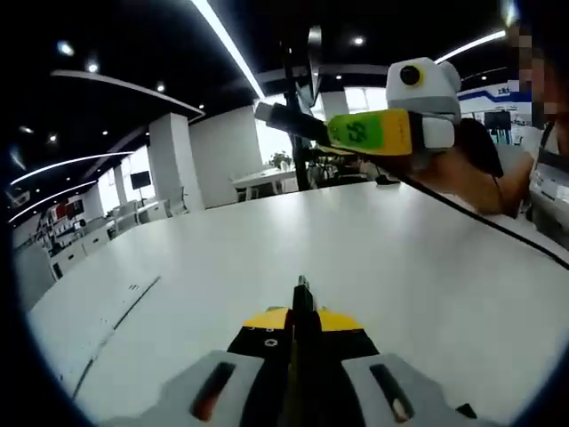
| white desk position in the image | <222, 266> |
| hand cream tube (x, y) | hand cream tube not found |
